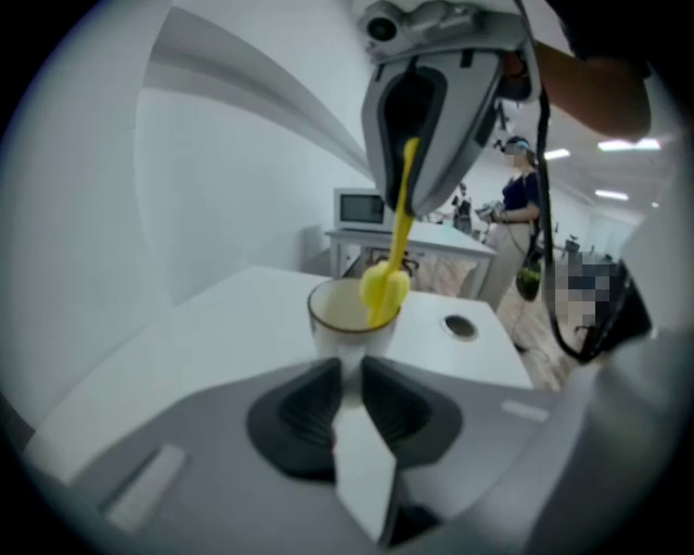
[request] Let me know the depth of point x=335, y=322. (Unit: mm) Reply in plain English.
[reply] Point x=335, y=322 lies at roughly 174 mm from the camera.
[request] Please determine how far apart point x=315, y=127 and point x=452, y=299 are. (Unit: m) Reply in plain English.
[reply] From point x=315, y=127 to point x=452, y=299 it is 1.288 m.
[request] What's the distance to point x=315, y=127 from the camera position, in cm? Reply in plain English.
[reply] The range from the camera to point x=315, y=127 is 86.9 cm.
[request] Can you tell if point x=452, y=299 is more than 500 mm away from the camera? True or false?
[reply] false
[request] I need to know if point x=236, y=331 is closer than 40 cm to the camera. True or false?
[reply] true
